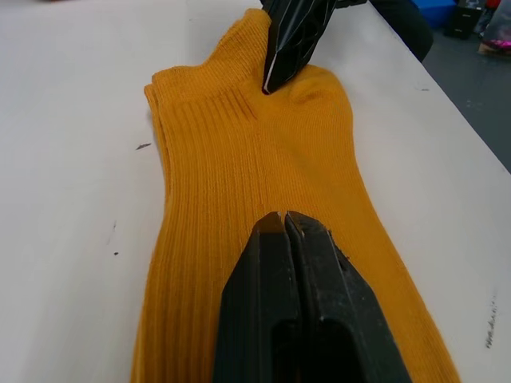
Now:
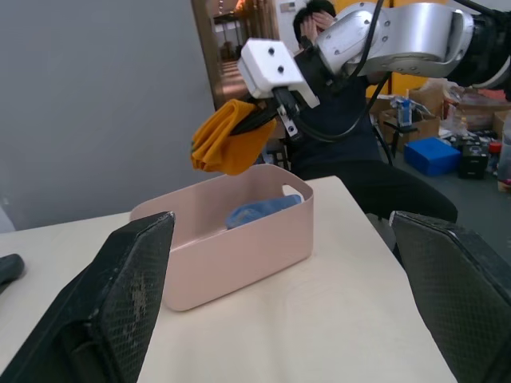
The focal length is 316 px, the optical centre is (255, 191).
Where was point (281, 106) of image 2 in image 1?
out of view
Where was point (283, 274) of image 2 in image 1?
out of view
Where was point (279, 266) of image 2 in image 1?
out of view
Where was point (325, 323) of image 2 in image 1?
[236, 14]
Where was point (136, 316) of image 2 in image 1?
on the gripper
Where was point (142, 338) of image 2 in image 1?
on the gripper
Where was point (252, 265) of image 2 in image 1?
out of view
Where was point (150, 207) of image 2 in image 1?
out of view
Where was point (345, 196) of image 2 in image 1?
out of view
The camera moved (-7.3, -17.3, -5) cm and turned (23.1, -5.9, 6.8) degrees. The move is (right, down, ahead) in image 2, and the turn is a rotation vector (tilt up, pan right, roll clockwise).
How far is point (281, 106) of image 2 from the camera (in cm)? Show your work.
In image 1: out of view, so can't triangulate
Depth: about 28.0 cm
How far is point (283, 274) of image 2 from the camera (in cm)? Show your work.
In image 1: out of view, so can't triangulate
Depth: about 41.4 cm
